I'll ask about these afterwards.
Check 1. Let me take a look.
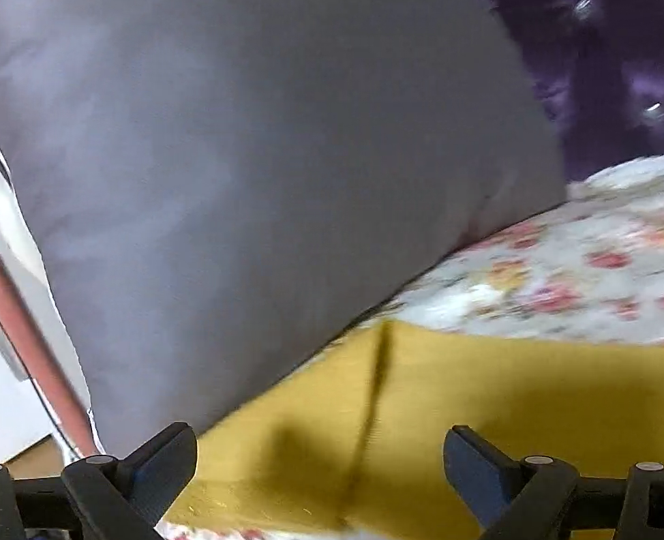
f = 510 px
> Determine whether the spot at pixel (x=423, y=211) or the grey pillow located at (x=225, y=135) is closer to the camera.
the grey pillow located at (x=225, y=135)
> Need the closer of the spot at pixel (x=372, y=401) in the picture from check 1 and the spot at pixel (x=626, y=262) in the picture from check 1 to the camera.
the spot at pixel (x=372, y=401) in the picture from check 1
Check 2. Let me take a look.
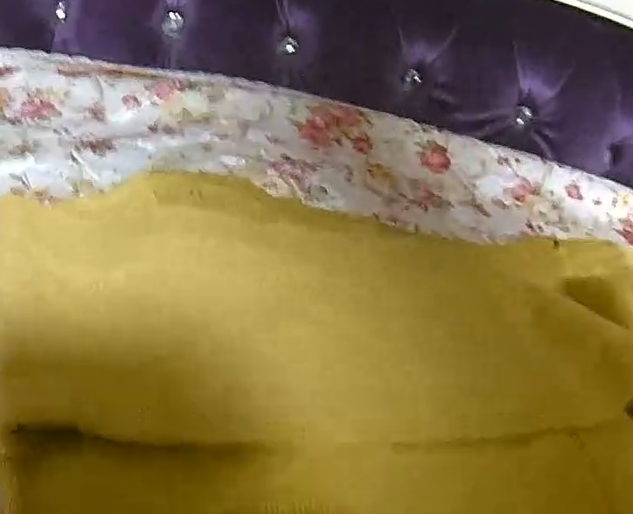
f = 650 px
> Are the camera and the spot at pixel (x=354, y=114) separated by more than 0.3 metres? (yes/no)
yes
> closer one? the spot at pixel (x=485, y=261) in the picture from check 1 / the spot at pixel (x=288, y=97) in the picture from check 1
the spot at pixel (x=288, y=97) in the picture from check 1
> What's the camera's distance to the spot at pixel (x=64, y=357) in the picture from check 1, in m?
about 0.473 metres
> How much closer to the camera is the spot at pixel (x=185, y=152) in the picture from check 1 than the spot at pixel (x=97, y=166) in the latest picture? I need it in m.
0.108 metres
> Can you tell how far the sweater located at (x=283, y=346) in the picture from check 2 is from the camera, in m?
about 0.217 metres
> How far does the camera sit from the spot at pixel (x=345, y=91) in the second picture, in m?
about 0.512 metres
